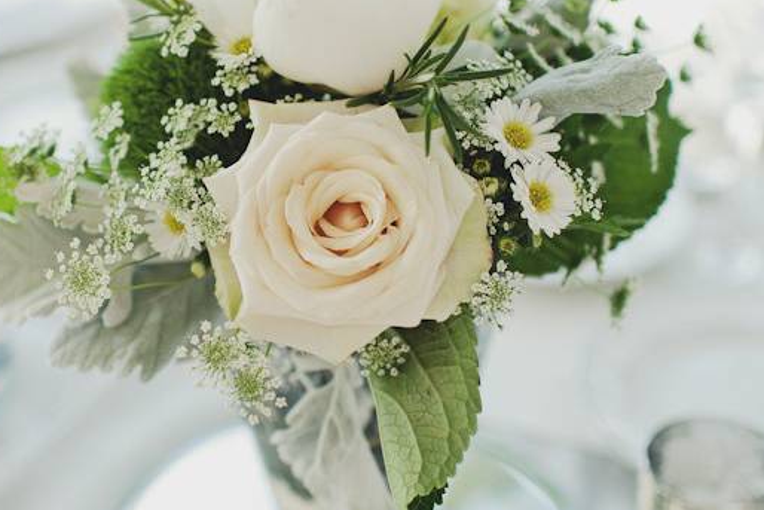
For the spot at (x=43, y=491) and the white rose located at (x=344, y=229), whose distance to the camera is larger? The spot at (x=43, y=491) is more distant.
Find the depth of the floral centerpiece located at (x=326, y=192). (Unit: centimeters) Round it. That's 49 centimeters.
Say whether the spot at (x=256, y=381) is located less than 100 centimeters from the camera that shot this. Yes.
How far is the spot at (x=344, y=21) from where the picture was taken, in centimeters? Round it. Its depth is about 49 centimeters.
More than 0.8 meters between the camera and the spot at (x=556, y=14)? No.
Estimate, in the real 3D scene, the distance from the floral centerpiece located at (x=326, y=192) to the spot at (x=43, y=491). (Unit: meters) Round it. Roughly 0.26 meters in a straight line.
